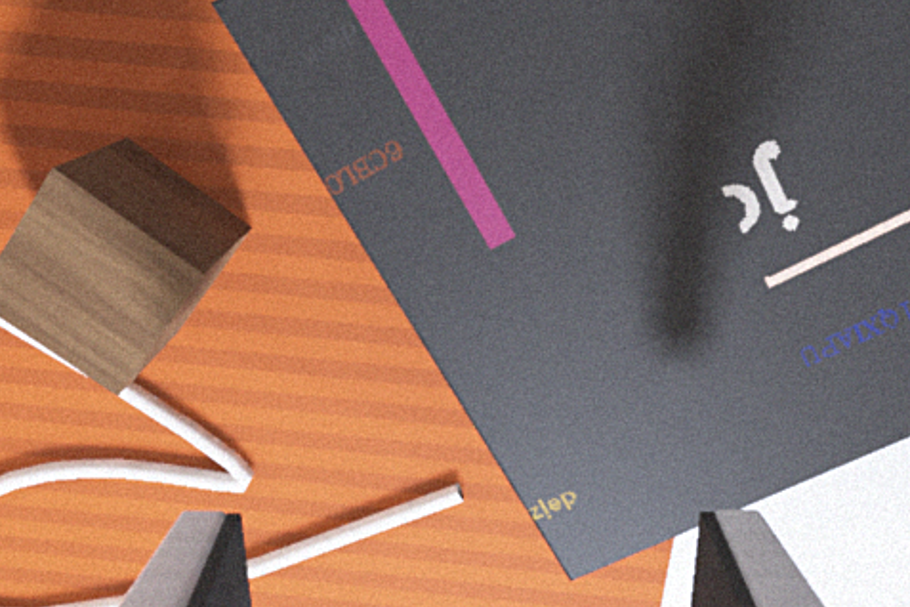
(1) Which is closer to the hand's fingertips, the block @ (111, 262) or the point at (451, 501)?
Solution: The point at (451, 501)
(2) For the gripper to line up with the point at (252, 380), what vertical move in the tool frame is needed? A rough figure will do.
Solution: 3 mm up
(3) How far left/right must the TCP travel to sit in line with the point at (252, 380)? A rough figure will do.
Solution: 44 mm to the left
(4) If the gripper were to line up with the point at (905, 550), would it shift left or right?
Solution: Right
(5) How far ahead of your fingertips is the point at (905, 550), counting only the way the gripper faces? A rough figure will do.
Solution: 46 mm
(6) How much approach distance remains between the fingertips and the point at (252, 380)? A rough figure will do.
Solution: 52 mm
